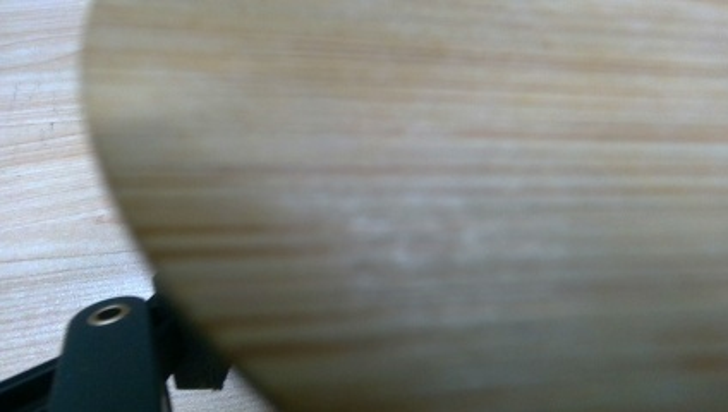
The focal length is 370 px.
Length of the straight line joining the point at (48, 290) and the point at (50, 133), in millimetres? 85 mm
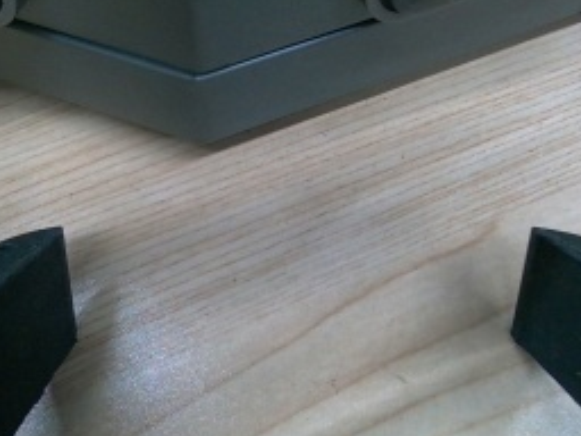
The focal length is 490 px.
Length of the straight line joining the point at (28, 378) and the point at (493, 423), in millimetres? 82 mm
